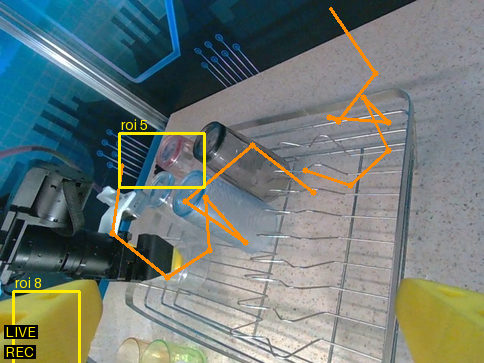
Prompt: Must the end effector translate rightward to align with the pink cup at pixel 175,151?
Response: no

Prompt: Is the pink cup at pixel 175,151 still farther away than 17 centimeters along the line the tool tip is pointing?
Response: yes

